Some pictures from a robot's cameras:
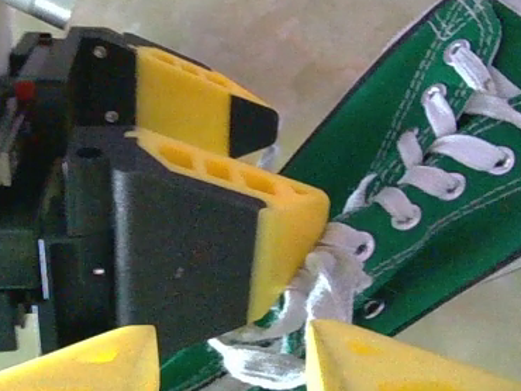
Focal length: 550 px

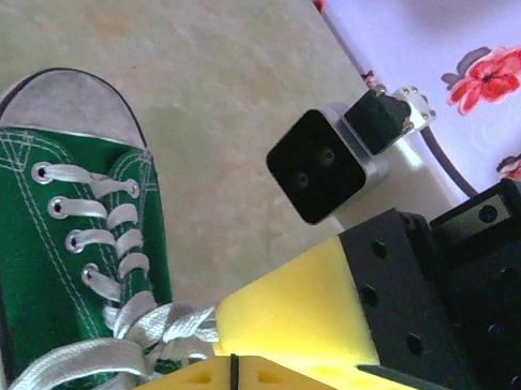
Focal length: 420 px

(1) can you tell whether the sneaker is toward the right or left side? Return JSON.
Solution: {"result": "left"}
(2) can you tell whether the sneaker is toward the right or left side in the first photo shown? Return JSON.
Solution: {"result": "right"}
